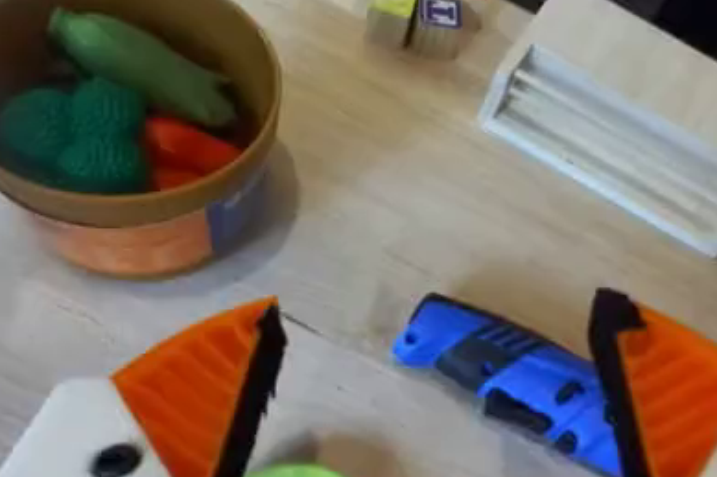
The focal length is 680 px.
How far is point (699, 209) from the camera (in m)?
0.440
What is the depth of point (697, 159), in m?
0.429
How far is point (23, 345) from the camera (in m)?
0.336
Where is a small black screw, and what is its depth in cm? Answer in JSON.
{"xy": [118, 461], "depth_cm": 11.7}
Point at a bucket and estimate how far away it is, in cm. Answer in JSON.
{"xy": [142, 234], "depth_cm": 29.9}
